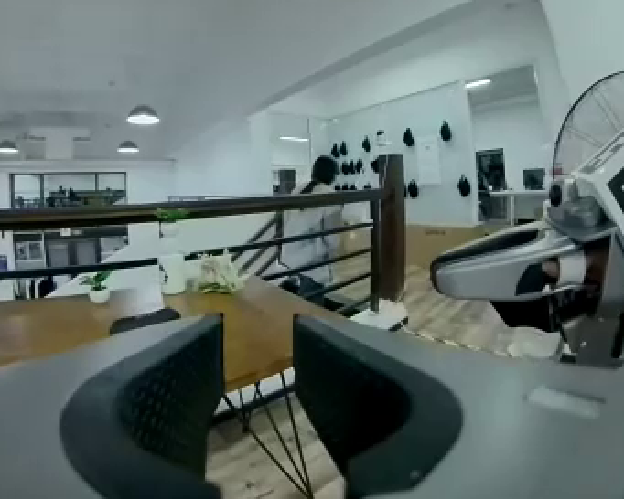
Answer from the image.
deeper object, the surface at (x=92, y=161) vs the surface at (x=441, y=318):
the surface at (x=92, y=161)
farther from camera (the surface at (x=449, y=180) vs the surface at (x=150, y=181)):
the surface at (x=150, y=181)
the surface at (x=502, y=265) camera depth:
0.2 metres
